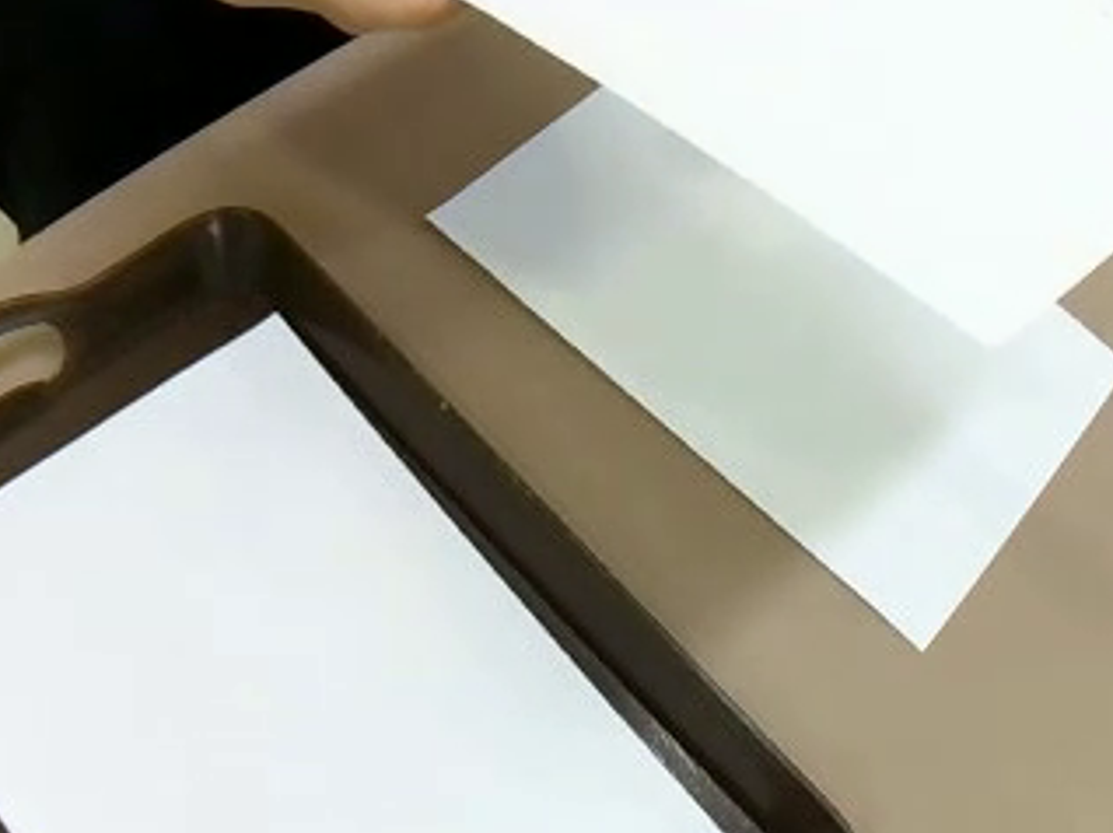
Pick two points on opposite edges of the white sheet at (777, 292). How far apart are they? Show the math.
Actual size ~ 29.2 cm
Edge pixels: (571, 112), (1025, 508)
Size in pixels = sqrt((1025 - 571)**2 + (508 - 112)**2) = 602 px
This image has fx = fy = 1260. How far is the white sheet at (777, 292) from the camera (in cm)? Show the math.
Depth = focal length * actual size / size in pixels = 1260 * 29.2 / 602 = 61.1 cm
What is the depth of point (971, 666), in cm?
53.3
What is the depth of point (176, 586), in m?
0.471
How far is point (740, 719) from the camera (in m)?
0.473
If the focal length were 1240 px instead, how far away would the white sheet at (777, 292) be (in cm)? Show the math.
Depth = focal length * actual size / size in pixels = 1240 * 29.2 / 602 = 60.1 cm
